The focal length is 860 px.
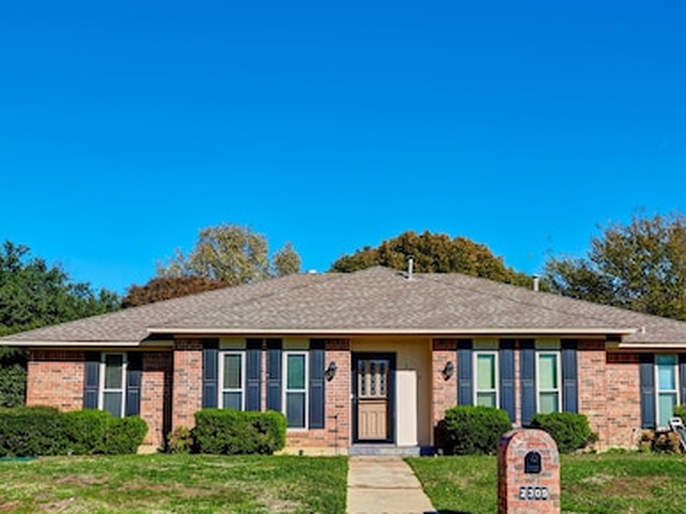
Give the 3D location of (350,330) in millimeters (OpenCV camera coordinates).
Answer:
(154, 1569, 18393)

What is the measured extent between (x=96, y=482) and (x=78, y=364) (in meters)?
8.13

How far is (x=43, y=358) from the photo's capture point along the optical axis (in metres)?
20.0

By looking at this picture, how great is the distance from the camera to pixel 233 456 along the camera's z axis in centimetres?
1656

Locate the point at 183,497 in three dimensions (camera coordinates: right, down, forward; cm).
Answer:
(-210, 317, 1145)

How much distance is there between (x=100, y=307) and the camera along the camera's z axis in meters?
40.7

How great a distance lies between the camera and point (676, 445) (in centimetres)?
1884

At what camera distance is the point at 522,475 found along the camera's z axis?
9.09 meters

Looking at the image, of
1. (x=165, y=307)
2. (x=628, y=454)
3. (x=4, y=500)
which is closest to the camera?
(x=4, y=500)

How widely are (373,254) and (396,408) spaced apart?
27.0 metres

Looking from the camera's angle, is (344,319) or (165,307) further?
(165,307)

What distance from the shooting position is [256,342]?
62.1ft

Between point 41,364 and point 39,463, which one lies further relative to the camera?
point 41,364

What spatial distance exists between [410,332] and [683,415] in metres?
6.69

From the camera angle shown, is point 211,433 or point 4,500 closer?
point 4,500

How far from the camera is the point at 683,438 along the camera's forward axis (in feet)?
59.7

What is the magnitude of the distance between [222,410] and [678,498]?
9.74m

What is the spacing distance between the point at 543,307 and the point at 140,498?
468 inches

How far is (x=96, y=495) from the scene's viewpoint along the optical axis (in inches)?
452

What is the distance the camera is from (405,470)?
14510mm

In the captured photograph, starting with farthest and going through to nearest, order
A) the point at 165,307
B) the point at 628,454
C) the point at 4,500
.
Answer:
the point at 165,307
the point at 628,454
the point at 4,500

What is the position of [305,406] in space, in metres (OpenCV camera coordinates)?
(-0.80, 3.22, 18.60)

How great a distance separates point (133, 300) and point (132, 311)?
20.9 m
